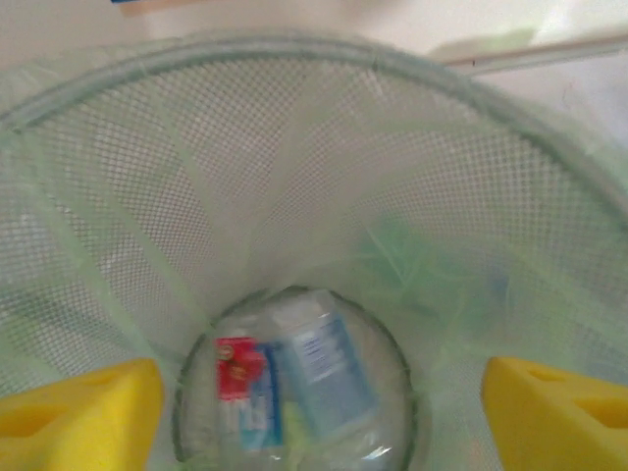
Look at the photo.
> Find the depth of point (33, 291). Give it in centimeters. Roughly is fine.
17
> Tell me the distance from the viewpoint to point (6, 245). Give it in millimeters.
147
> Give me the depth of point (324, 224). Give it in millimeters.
252
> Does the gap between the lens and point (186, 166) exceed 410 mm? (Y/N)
N.
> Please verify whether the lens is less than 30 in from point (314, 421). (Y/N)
Y.
